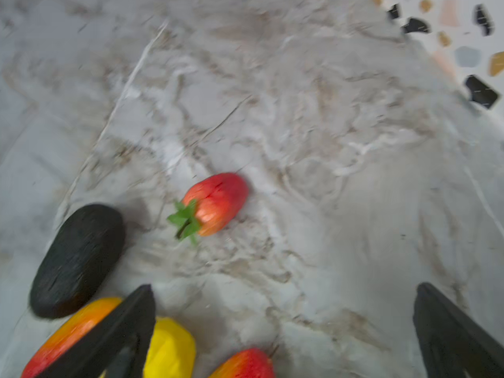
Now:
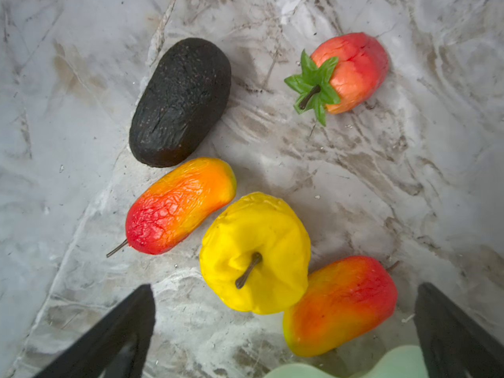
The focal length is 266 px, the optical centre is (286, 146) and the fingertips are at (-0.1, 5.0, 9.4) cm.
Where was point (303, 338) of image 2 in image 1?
out of view
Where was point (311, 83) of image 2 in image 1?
[185, 217]
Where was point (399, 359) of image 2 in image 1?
out of view
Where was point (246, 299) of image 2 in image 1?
out of view
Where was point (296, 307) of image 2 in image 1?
out of view
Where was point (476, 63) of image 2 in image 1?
[311, 173]
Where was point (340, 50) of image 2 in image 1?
[200, 191]
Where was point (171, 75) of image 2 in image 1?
[68, 238]
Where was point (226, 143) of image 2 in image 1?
[124, 280]
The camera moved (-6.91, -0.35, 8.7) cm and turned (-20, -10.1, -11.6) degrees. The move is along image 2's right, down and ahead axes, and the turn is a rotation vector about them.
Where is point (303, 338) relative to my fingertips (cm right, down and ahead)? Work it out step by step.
Same point in image 1: out of view, so can't triangulate
Estimated depth ≈ 16.0 cm
Right of the camera ≈ 1.0 cm
Down from the camera ≈ 10.9 cm
Offset = (right, down, depth) - fingertips = (1.0, 10.9, 16.0) - (-0.1, 5.0, 9.4) = (1.1, 5.9, 6.6) cm
Between the fingers? no
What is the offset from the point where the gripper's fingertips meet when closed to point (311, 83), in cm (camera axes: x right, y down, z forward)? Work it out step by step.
Same point in image 1: (185, 217)
Lens distortion: small
With the camera's turn undone = (185, 217) rotated by (20, 10.1, 11.6) degrees = (235, 106)
Parallax in x = 235 - 311 = -76 px
Pixels from centre = 235 - 286 = -51 px
Depth = (focal length × move right - pixels from centre × move ahead) / parallax = (266 × (-6.91) - (-51) × 8.7) / (-76) = (-1838.06 - (-443.7)) / (-76) = -1394.36 / (-76) = 18.3 cm
Right of the camera ≈ 1.7 cm
Down from the camera ≈ -4.0 cm
Offset = (right, down, depth) - fingertips = (1.7, -4.0, 18.3) - (-0.1, 5.0, 9.4) = (1.8, -9.0, 8.9) cm
Between the fingers? no
